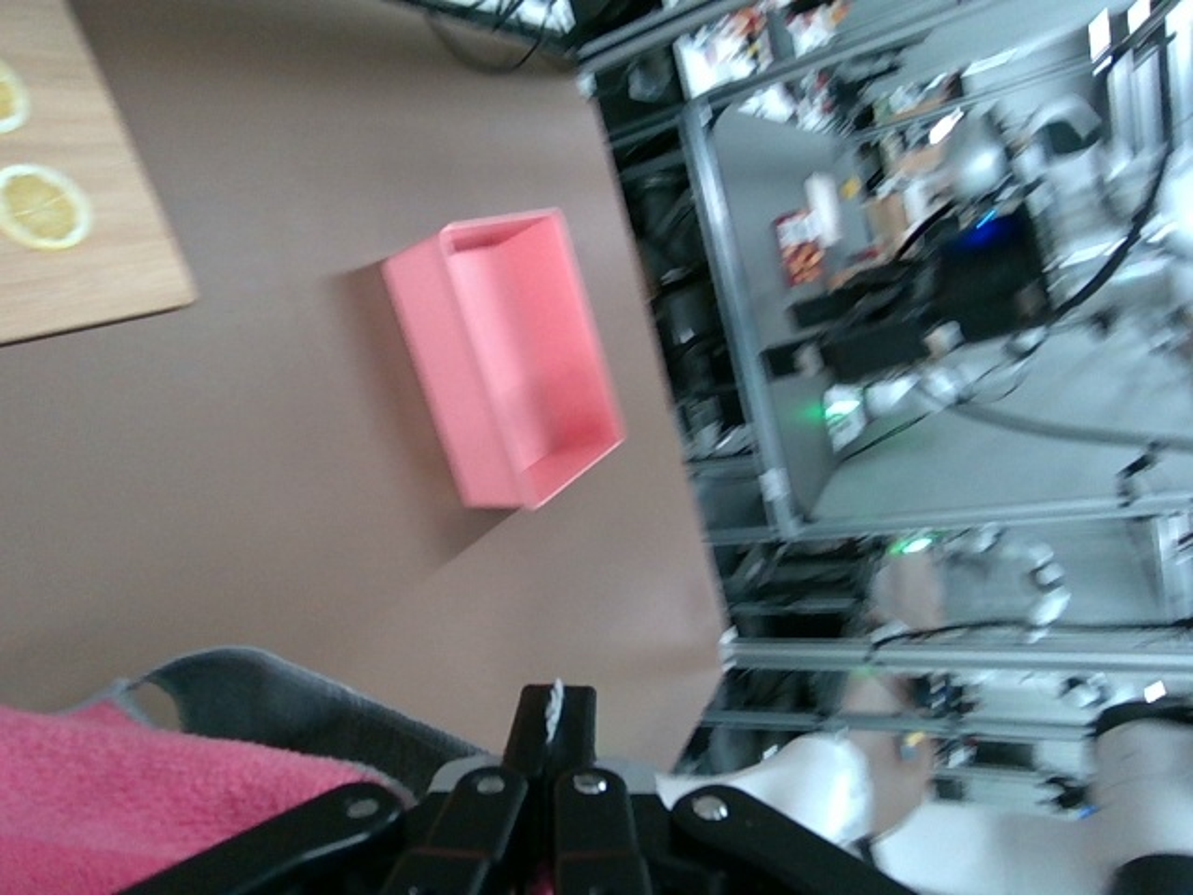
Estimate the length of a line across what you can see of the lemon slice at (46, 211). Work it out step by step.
Physical size: about 6.3 cm
Edge pixels: (46, 166), (46, 250)
Apparent size = 250 - 166 = 84 px
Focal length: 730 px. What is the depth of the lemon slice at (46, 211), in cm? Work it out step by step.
Distance from the camera = focal length * physical size / apparent size = 730 * 6.3 / 84 = 54.8 cm
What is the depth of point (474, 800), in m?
0.11
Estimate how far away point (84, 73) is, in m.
0.55
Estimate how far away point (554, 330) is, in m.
1.00
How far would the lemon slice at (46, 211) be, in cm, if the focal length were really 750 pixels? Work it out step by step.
Distance from the camera = focal length * physical size / apparent size = 750 * 6.3 / 84 = 56.2 cm
